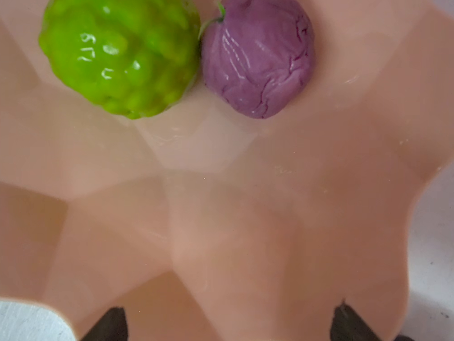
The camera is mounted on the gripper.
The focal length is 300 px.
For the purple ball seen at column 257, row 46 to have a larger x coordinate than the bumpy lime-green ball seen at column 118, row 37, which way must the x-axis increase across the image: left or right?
right

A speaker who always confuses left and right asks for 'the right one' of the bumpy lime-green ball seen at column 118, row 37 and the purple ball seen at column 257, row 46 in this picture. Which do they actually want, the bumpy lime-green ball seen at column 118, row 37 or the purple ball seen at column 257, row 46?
the bumpy lime-green ball

